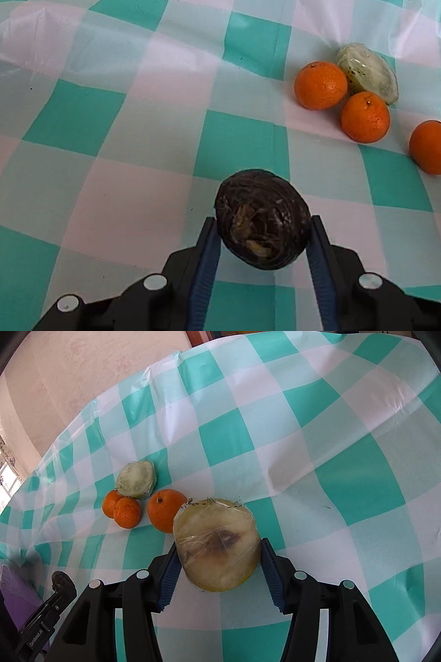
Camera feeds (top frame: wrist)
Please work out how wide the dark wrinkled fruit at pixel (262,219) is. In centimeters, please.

4.2 cm

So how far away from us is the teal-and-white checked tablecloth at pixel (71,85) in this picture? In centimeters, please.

17.9 cm

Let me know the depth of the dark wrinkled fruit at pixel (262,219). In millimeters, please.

107 mm

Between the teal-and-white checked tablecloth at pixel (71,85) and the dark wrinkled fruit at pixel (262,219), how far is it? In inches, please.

6.7 in

